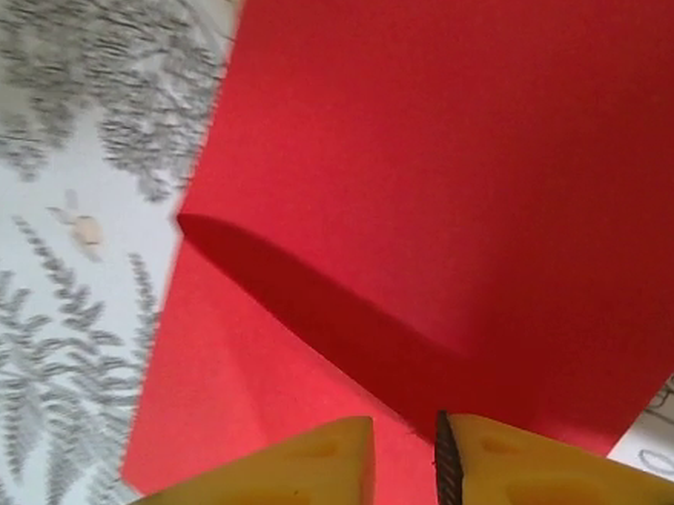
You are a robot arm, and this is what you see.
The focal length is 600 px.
How should I move — left/right, up/down — so the gripper aims at the red paper at pixel x=542, y=86?
Right by 2 centimetres / up by 5 centimetres

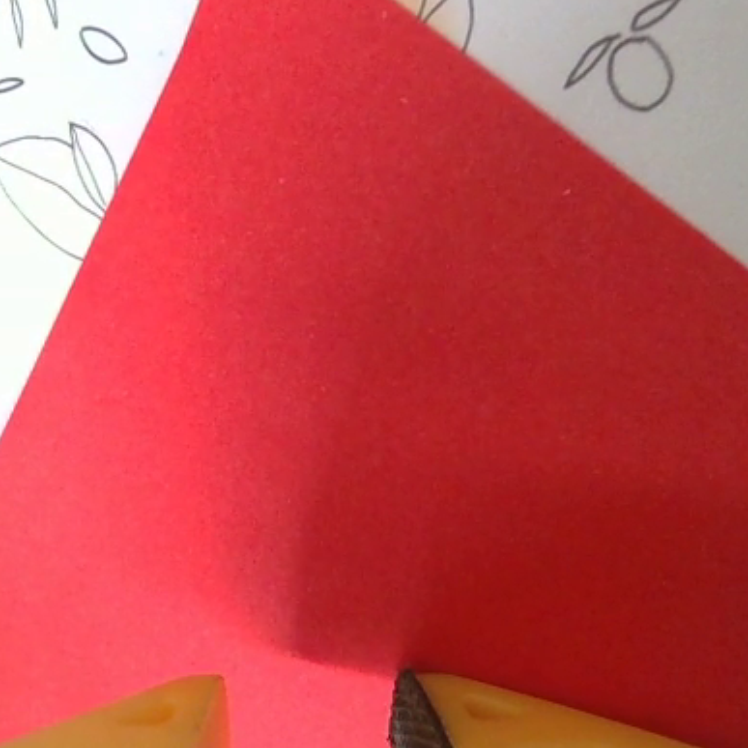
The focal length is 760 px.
How should I move — left/right, up/down — so the gripper aims at the red paper sheet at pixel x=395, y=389?
Right by 1 centimetre / up by 4 centimetres

